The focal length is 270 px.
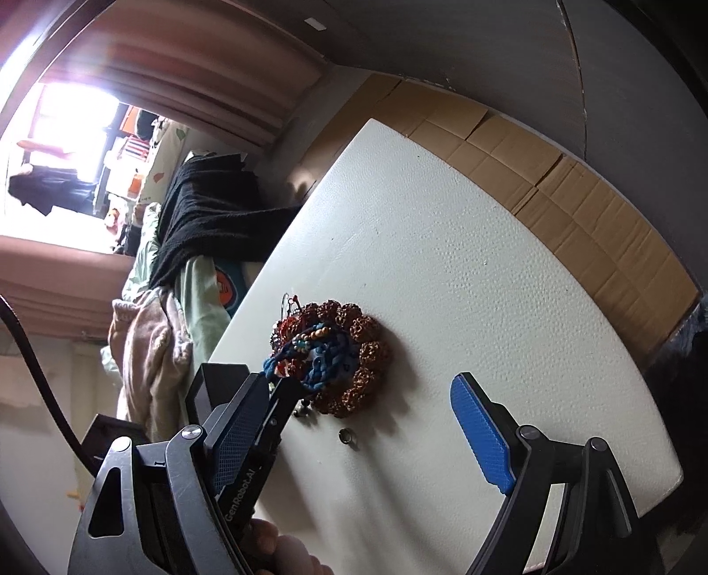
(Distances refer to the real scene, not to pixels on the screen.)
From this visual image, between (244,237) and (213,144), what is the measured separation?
93.0 centimetres

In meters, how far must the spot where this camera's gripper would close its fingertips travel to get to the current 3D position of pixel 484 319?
0.07

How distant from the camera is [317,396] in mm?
187

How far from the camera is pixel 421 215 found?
0.17m

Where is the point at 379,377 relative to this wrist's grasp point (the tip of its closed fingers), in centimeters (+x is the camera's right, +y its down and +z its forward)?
(1.3, 1.0, 4.0)

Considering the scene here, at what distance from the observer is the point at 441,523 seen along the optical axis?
0.415ft

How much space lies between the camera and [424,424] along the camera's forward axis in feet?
0.49

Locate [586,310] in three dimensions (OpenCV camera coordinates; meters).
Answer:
(0.109, 0.003, 0.097)

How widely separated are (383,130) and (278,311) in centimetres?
19.7

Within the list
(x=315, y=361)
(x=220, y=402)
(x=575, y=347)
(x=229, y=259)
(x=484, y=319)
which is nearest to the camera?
(x=575, y=347)

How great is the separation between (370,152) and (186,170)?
104.7cm

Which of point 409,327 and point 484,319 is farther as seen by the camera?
point 409,327

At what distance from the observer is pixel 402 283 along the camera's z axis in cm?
17.3

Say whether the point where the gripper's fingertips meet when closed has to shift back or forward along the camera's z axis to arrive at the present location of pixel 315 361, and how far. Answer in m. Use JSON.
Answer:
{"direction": "forward", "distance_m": 0.057}

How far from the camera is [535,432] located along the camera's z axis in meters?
0.07

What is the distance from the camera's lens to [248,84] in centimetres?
93.5

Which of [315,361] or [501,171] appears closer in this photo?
[315,361]

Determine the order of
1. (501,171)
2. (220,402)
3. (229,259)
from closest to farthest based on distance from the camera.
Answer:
1. (220,402)
2. (501,171)
3. (229,259)

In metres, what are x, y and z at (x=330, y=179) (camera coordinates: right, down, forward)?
(-0.026, -0.117, 0.236)

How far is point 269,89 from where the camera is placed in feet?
3.32

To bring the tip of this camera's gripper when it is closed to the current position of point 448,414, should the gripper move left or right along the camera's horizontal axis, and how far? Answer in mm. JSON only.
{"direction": "right", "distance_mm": 51}

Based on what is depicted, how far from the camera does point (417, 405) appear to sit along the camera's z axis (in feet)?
0.51

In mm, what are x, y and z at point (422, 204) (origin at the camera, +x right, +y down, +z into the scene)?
(43, -66, 168)

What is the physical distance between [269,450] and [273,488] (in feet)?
0.60

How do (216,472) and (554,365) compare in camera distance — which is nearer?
(216,472)

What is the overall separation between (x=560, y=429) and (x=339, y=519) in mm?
186

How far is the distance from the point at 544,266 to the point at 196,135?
5.279ft
